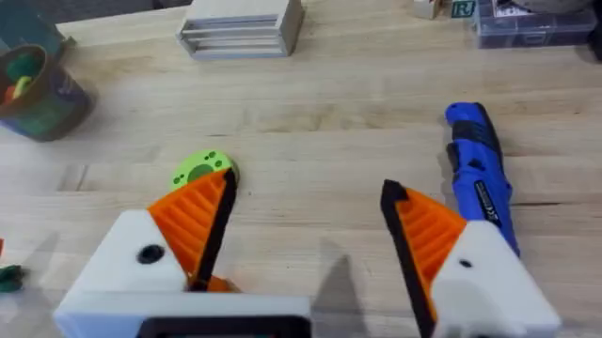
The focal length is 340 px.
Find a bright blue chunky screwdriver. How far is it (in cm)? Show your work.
Location: (480, 169)
Edges: (453, 186), (505, 175)
Apparent size = sqrt((505 - 453)^2 + (186 - 175)^2) = 53 px
True size ≈ 5.2 cm
Distance from the camera = focal length * true size / apparent size = 340 * 5.2 / 53 = 33.4 cm
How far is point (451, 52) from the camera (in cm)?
48.3
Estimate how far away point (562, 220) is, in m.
0.349
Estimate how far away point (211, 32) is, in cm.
56.0
